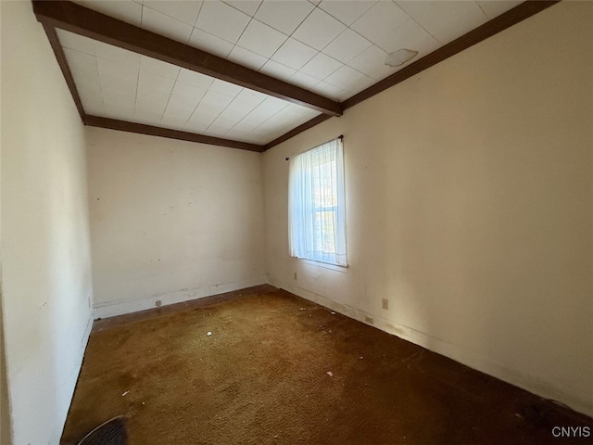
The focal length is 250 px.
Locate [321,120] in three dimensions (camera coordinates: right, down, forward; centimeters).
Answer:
(32, -134, 329)

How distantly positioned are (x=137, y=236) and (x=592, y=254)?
14.5ft

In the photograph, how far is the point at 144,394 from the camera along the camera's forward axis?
5.90 feet

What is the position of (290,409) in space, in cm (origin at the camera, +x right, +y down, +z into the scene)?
(-4, 121, 161)

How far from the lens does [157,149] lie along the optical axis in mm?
3607

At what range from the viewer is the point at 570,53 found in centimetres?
147

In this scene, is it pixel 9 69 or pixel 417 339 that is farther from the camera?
pixel 417 339

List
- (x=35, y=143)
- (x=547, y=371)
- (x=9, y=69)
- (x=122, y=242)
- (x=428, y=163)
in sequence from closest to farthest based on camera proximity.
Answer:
(x=9, y=69)
(x=35, y=143)
(x=547, y=371)
(x=428, y=163)
(x=122, y=242)

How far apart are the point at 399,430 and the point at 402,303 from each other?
1.17 metres

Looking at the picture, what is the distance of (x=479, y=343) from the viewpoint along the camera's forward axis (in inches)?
75.1

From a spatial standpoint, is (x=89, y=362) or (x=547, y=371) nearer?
(x=547, y=371)

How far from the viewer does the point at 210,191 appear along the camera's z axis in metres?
4.08

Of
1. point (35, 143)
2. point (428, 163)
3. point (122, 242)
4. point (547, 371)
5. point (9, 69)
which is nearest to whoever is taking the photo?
point (9, 69)

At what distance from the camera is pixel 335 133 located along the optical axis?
122 inches

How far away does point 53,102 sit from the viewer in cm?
171

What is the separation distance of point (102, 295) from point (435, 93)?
4.37 metres

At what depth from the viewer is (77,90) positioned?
2.49 metres

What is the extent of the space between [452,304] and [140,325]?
3322 millimetres

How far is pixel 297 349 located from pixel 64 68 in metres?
3.11

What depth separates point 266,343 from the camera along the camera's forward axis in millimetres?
2469

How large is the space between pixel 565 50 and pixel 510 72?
26 cm

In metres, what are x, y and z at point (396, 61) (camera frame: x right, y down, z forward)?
(0.87, -1.40, 2.17)

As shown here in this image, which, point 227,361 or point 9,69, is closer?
point 9,69
